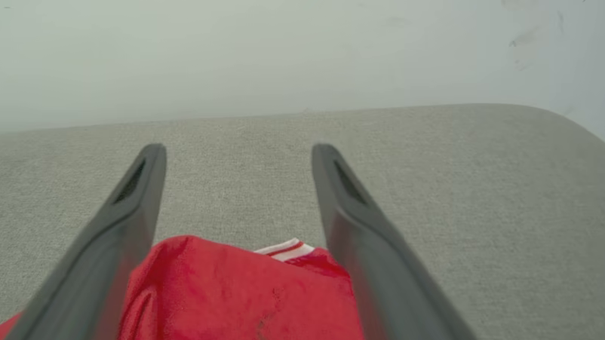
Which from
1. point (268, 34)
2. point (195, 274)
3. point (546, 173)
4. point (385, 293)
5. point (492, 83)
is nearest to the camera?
point (385, 293)

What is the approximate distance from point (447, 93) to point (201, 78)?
1.420 ft

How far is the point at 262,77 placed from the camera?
2.092ft

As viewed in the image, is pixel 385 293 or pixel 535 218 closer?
pixel 385 293

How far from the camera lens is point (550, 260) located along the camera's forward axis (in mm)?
309

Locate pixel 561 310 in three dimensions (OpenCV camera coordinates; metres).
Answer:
(0.167, 0.091, 0.276)

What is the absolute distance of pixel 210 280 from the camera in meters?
0.238

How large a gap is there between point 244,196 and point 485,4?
0.507 meters

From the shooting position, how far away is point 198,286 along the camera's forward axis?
23.4 centimetres

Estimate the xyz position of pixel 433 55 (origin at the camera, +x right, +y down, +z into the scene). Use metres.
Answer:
(0.215, -0.192, 0.641)

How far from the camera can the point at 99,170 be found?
38.8 cm

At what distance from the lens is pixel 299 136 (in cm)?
44.0

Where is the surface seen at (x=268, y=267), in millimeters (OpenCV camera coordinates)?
(-23, 64, 253)

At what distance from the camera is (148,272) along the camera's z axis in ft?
0.744

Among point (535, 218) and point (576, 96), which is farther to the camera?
point (576, 96)

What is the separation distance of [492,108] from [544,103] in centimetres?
26.4

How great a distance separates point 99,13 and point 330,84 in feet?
1.359

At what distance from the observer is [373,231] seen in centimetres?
8.4

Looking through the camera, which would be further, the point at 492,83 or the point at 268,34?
the point at 492,83

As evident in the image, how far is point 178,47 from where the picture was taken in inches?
23.26

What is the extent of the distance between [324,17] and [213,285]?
1.590 ft

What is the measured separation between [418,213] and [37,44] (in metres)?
0.658

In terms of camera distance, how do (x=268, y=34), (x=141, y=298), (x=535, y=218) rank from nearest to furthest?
1. (x=141, y=298)
2. (x=535, y=218)
3. (x=268, y=34)
